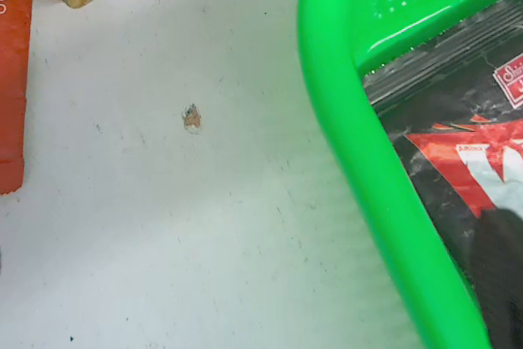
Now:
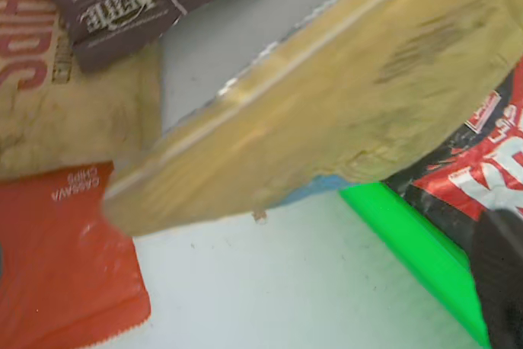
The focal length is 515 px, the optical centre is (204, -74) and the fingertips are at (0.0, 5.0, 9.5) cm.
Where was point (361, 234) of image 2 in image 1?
[316, 186]
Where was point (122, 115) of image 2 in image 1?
out of view
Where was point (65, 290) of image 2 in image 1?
out of view
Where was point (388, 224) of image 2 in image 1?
[371, 174]
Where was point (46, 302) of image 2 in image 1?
out of view
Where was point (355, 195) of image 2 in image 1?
[340, 121]
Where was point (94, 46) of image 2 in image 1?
out of view
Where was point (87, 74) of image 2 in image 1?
out of view
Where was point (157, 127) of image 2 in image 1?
out of view
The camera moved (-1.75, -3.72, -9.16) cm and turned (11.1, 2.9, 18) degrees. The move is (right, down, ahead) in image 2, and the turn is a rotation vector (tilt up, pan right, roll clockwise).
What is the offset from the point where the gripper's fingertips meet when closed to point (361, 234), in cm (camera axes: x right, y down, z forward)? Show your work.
Match in image 1: (316, 186)
Lens distortion: small, but non-square pixels can throw off triangulation
Estimated depth ≈ 30.3 cm
Right of the camera ≈ 9.2 cm
Down from the camera ≈ 16.9 cm
From the fingertips = (right, down, depth) - fingertips = (9.2, 16.9, 30.3) - (0.0, 5.0, 9.5) = (9.2, 11.9, 20.8) cm
Between the fingers? no
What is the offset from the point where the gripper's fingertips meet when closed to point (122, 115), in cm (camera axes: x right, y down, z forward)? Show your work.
Match in image 1: out of view, so can't triangulate
Estimated depth ≈ 32.5 cm
Right of the camera ≈ -5.2 cm
Down from the camera ≈ 11.2 cm
From the fingertips = (right, down, depth) - fingertips = (-5.2, 11.2, 32.5) - (0.0, 5.0, 9.5) = (-5.2, 6.2, 23.0) cm
Between the fingers? no
